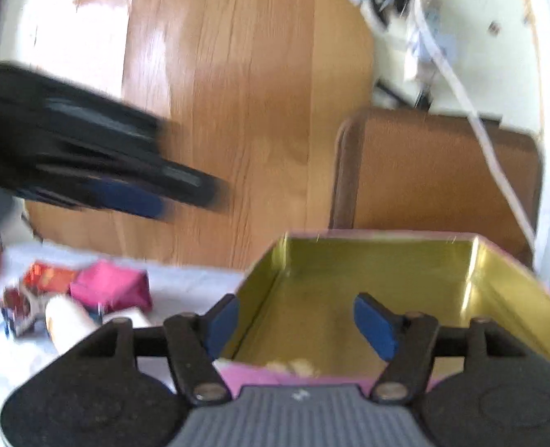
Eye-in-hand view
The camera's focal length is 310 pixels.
Input: Between the point at (135, 132) and the point at (128, 337), what's closest to the camera?
a: the point at (128, 337) b: the point at (135, 132)
Output: a
Input: how far apart the point at (440, 332) and the point at (409, 319)
Output: 1.2 cm
Input: Estimate depth: the point at (409, 319).
a: 4.1 cm b: 19.3 cm c: 8.9 cm
Output: c
Input: Give me the depth of the point at (465, 242).
a: 35.2 cm b: 23.3 cm c: 53.3 cm d: 15.4 cm
Output: a
Input: Find out if the point at (88, 147) is farther than 20 cm from the camera
a: No b: Yes
Output: a
Input: So how far away from us is the point at (440, 332) in this picture?
a: 11.9 cm b: 5.4 cm c: 8.0 cm
Output: c
Input: Report the depth value at the point at (121, 151).
a: 19.8 cm b: 9.8 cm
Output: b
